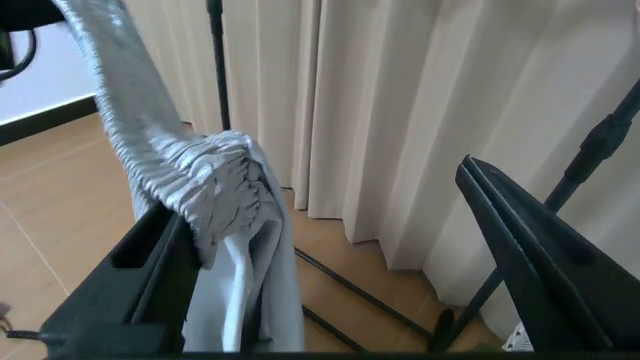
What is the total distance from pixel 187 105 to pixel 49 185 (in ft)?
2.139

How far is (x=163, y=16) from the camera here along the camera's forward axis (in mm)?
1023

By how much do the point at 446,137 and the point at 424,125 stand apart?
0.072 metres

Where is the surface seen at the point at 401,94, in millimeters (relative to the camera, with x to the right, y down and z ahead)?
(207, -206, 787)

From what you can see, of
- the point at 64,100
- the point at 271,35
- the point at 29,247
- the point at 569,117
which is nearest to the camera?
the point at 569,117

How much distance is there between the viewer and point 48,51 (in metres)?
1.541

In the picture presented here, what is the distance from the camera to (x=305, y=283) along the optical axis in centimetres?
104.8

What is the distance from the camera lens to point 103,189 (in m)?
1.302

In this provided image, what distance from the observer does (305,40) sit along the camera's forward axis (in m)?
0.858

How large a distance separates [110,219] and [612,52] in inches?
57.65

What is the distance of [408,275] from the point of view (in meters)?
1.072

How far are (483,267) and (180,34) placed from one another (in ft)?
3.868

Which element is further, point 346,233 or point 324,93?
point 346,233

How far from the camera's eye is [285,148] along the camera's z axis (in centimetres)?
112.9

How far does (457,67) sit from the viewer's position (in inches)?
27.72

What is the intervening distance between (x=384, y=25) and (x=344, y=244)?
72.0 cm

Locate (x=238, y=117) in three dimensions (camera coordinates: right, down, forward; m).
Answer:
(-0.284, -0.229, 1.203)

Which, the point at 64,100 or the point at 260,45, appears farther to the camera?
the point at 64,100

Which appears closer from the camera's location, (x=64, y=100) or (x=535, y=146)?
(x=535, y=146)

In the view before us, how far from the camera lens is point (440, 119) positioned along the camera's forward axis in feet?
2.596

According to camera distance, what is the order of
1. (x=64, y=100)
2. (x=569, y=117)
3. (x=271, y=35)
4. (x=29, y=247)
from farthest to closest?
(x=64, y=100), (x=29, y=247), (x=271, y=35), (x=569, y=117)

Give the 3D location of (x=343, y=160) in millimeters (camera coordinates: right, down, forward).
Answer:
(90, -62, 1056)

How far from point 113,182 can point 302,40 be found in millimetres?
993
